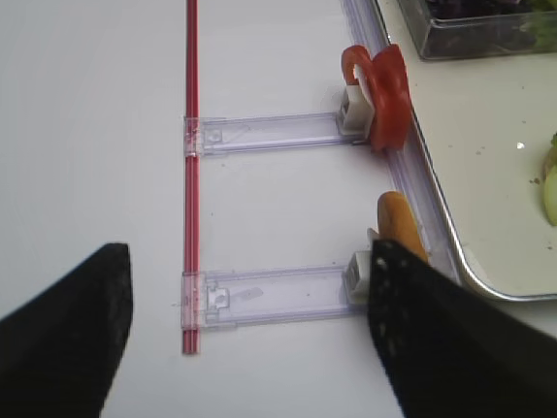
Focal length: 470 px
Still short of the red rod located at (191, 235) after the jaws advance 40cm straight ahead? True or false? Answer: false
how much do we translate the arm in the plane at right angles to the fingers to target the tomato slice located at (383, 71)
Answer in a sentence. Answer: The lateral and vertical move bringing the gripper in line with the tomato slice located at (383, 71) is 10.5cm right and 0.4cm up.
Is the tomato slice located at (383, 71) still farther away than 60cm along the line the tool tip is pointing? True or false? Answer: false
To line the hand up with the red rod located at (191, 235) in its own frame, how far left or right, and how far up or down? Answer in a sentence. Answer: Aligning the claw with the red rod located at (191, 235) in gripper coordinates takes 4.1cm left and 11.0cm down.
